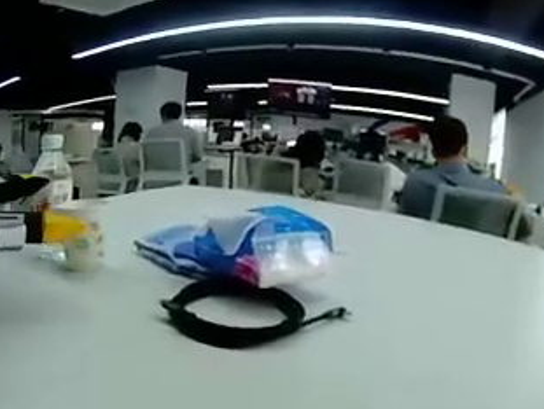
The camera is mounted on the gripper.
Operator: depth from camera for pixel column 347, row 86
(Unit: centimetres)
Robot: 592.3 cm.
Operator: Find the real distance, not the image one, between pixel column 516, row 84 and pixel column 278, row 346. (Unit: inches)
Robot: 259.3 in.
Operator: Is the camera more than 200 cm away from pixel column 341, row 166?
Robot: Yes.
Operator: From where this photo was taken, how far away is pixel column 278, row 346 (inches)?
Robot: 11.5 in.
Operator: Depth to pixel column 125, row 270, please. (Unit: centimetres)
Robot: 44.4 cm.
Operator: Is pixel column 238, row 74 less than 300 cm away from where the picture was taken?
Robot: No.
